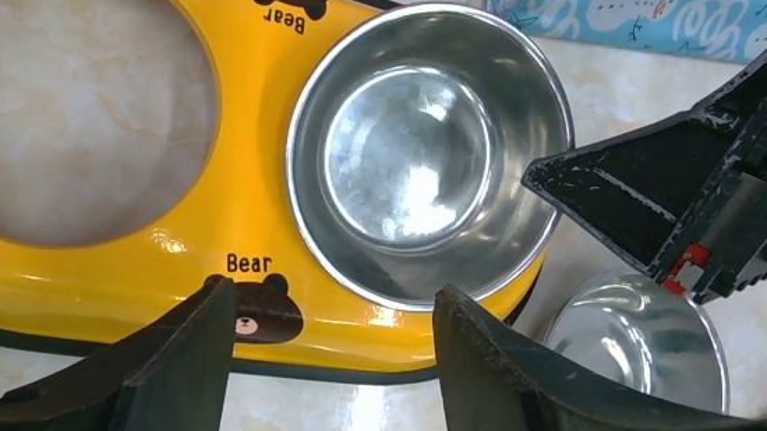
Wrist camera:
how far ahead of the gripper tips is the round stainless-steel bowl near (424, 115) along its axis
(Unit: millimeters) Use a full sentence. Measured along the approach axis, the fingertips are short of the round stainless-steel bowl near (424, 115) by 146 mm.
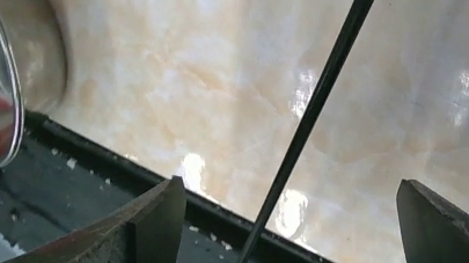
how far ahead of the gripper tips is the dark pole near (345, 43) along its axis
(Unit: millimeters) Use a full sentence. Measured along the approach axis, the fingertips are short of the dark pole near (345, 43) by 49 mm.
